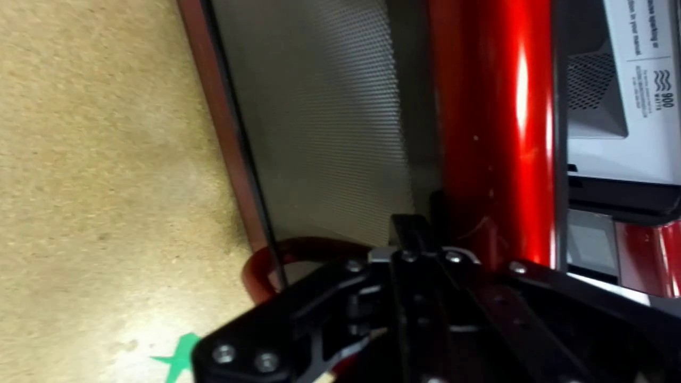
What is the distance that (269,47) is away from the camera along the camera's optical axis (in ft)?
0.785

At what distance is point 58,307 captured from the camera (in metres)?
0.303

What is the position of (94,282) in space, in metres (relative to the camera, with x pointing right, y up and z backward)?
(-0.201, -0.073, -0.318)

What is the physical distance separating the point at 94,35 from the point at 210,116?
105 millimetres

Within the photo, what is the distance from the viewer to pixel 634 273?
30.0 centimetres

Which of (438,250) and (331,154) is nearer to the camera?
(438,250)

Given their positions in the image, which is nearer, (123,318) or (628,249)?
(628,249)

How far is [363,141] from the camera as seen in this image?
0.651ft

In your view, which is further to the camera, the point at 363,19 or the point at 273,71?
the point at 273,71

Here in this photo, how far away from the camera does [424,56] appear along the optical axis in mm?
153

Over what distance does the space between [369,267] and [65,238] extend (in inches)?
11.21

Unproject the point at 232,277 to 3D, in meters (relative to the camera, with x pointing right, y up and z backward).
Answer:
(-0.110, -0.086, -0.395)

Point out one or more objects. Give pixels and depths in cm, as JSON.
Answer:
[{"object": "door", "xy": [489, 107], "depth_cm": 13.3}]

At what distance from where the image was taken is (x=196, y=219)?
364 millimetres

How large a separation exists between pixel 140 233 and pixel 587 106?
371 mm

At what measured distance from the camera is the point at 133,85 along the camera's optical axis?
0.317 m

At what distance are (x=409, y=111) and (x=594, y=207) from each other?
22.1 cm

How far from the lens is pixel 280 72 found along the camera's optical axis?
0.238 metres
